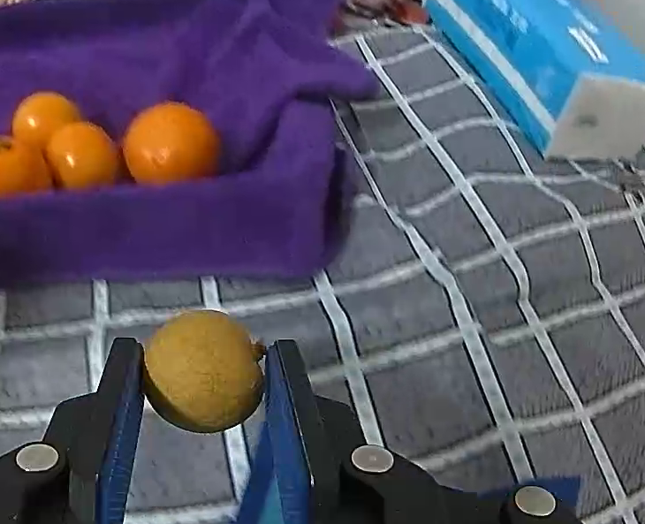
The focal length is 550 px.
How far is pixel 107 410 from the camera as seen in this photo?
0.274ft

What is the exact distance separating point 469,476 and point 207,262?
118 mm

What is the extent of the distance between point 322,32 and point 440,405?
243 mm

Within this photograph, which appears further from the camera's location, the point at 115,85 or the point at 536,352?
the point at 115,85

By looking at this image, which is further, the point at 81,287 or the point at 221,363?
the point at 81,287

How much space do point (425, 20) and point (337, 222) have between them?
242 millimetres

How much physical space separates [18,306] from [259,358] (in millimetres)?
124

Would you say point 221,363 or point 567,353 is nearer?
point 221,363

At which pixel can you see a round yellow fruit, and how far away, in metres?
[204, 381], 0.102 metres

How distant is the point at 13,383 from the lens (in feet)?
0.528

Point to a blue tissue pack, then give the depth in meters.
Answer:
(540,58), 0.246 meters

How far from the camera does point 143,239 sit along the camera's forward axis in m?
0.187

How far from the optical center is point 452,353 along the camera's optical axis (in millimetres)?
179

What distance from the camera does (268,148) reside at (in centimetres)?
22.6

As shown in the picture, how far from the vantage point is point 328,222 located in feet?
0.665

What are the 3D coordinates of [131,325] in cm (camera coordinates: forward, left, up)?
(18.3, 6.7, -2.3)

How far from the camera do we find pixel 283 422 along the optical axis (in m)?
0.093

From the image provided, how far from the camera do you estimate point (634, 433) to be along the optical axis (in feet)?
0.549

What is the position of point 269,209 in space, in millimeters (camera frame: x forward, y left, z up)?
(190, 19, 18)
